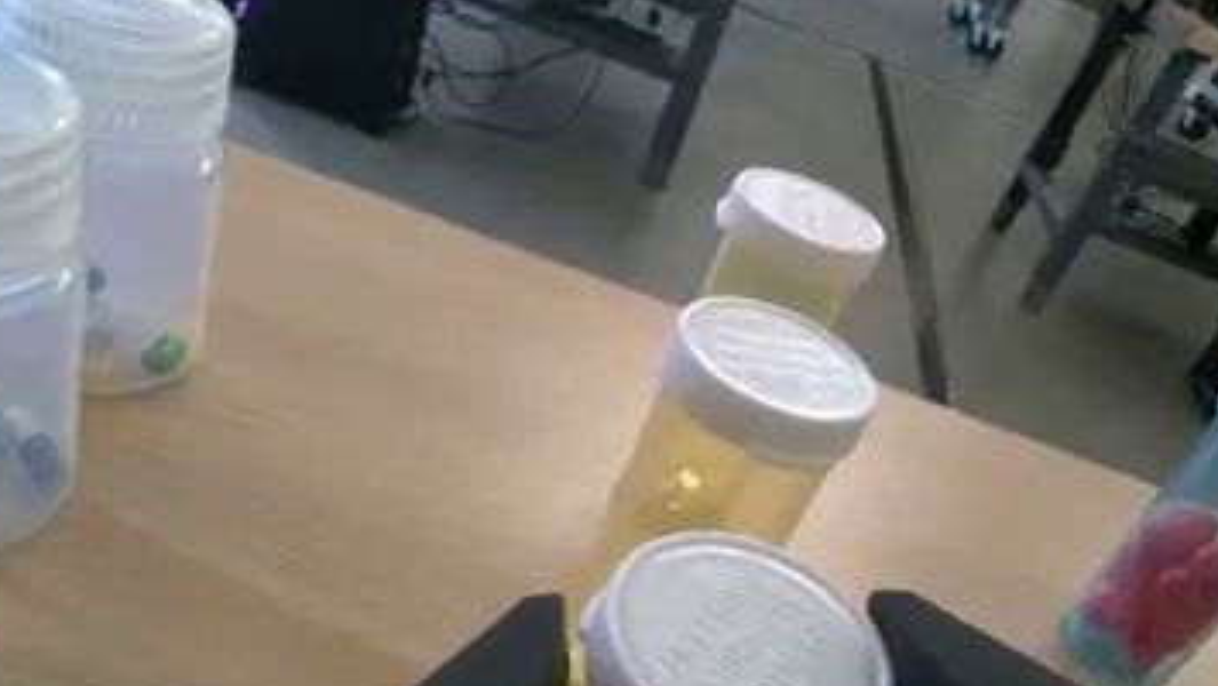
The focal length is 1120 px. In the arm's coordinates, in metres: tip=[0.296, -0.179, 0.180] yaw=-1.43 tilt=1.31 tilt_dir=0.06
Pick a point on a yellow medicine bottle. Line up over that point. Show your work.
Yellow medicine bottle: pixel (735, 670)
Going straight down, the gripper lands at: (736, 636)
Offset right in the image ≈ -0.005 m
Offset up in the image ≈ -0.014 m
Image right, in the arm's axes = (cos(yaw), sin(yaw)) = (cos(-1.43), sin(-1.43)) = (0.140, -0.990)
Image up, in the arm's axes = (-sin(yaw), cos(yaw)) = (0.990, 0.140)
Move = offset right · image right + offset up · image up = -0.005 · (0.140, -0.990) + (-0.014) · (0.990, 0.140) = (-0.015, 0.003) m
Target = tip + move = (0.296, -0.179) + (-0.015, 0.003) = (0.281, -0.176) m
Length of the move = √((-0.015)² + 0.003²) = 0.015 m
Already lined up (within 0.02 m)? 0.015 < 0.02, so yes
